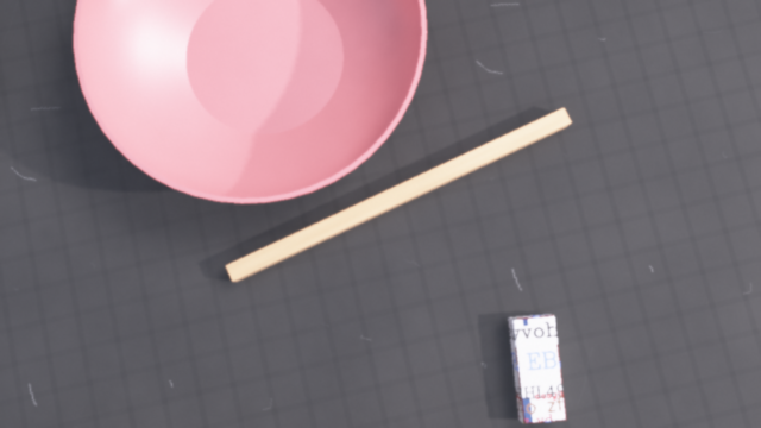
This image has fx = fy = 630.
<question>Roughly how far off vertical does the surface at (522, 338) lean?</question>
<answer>About 89°</answer>
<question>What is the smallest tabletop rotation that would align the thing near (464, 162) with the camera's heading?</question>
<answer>About 65°</answer>
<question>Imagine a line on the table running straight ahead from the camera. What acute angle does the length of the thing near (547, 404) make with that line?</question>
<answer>About 5°</answer>
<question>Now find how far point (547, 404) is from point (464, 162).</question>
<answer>About 5 inches</answer>
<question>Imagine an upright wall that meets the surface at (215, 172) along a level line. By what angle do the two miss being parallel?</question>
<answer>About 51°</answer>
